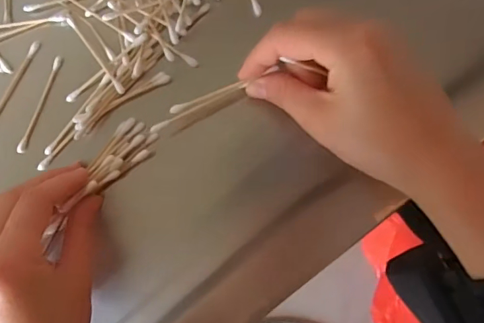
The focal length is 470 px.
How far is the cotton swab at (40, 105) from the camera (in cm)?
32.8
